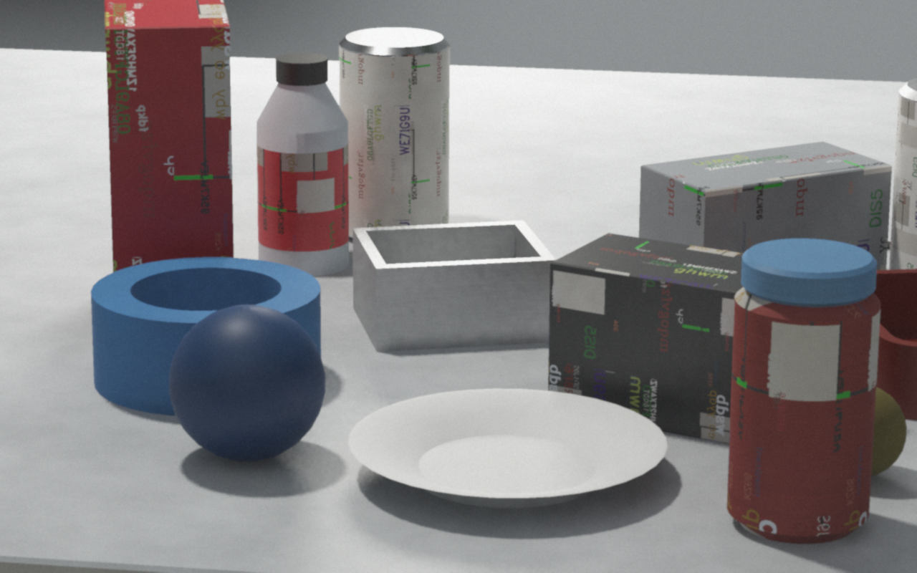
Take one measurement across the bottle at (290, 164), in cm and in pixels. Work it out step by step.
Actual size ≈ 5.2 cm
Opposite edges: (256, 164), (348, 164)
Apparent size = 348 − 256 = 92 px
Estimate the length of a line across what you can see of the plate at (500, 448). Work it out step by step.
Actual size ≈ 14.4 cm
Opposite edges: (350, 448), (666, 448)
Apparent size = 666 − 350 = 316 px
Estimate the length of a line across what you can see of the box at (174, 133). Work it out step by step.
Actual size ≈ 6.3 cm
Opposite edges: (109, 136), (231, 132)
Apparent size = √((231 − 109)² + (136 − 132)²) = 122 px
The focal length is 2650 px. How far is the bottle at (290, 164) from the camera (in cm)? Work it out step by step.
Distance from the camera = focal length × actual size ÷ apparent size = 2650 × 5.2 ÷ 92 = 149.8 cm
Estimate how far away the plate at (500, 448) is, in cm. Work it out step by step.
Distance from the camera = focal length × actual size ÷ apparent size = 2650 × 14.4 ÷ 316 = 120.8 cm
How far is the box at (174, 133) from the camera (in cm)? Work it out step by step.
Distance from the camera = focal length × actual size ÷ apparent size = 2650 × 6.3 ÷ 122 = 136.8 cm
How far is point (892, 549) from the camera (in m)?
1.14
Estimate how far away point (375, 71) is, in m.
1.55
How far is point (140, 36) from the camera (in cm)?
137.2
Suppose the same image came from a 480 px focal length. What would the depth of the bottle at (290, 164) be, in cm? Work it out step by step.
Distance from the camera = focal length × actual size ÷ apparent size = 480 × 5.2 ÷ 92 = 27.1 cm
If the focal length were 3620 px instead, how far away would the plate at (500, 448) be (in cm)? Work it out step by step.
Distance from the camera = focal length × actual size ÷ apparent size = 3620 × 14.4 ÷ 316 = 165.0 cm
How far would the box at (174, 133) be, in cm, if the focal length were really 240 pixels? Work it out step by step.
Distance from the camera = focal length × actual size ÷ apparent size = 240 × 6.3 ÷ 122 = 12.4 cm
